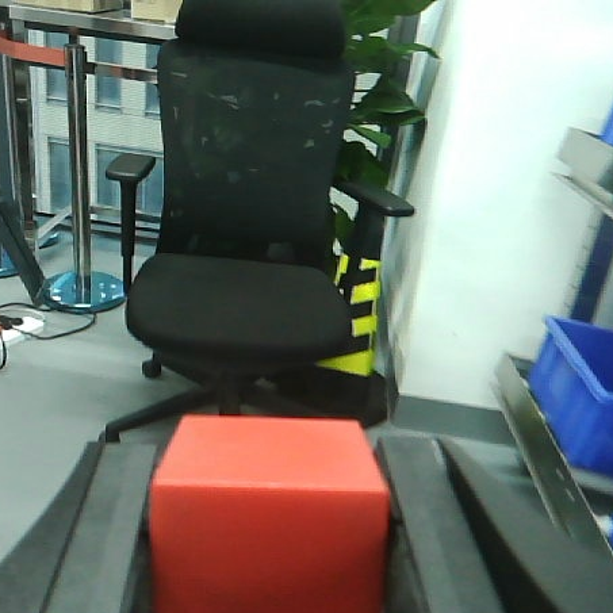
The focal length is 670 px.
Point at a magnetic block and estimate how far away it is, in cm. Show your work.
Position in the image: (269, 506)
Edges: (150, 532), (386, 532)
Span in pixels = 386 - 150 = 236 px
Physical span ≈ 3.1 cm
Distance from the camera = focal length × physical span / span in pixels = 670 × 3.1 / 236 = 8.8 cm
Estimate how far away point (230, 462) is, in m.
0.092
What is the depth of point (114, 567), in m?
0.077
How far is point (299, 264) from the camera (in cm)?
179.3
